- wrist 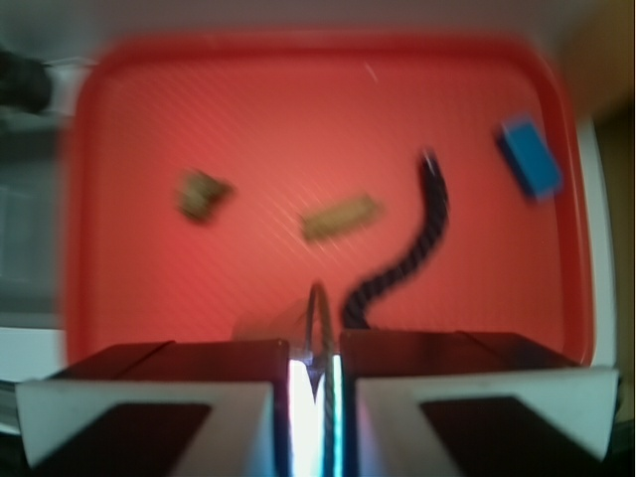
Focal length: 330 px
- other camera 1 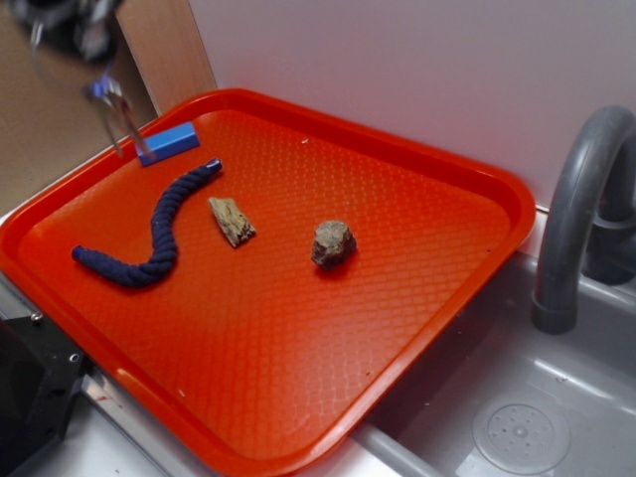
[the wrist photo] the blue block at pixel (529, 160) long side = 2.7 inches.
